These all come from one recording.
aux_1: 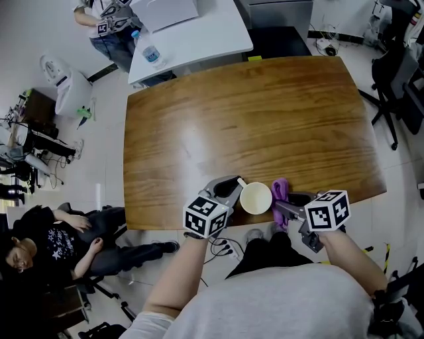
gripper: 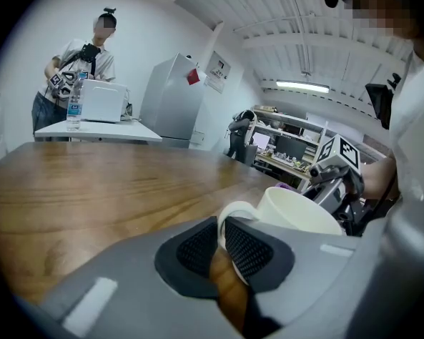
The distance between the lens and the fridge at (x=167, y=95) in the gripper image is 0.911 metres.
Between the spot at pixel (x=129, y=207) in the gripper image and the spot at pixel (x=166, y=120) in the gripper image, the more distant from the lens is the spot at pixel (x=166, y=120) in the gripper image.
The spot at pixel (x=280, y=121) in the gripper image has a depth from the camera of 2.910 metres.
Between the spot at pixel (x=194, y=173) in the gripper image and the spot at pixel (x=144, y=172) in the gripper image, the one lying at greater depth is the spot at pixel (x=194, y=173) in the gripper image.
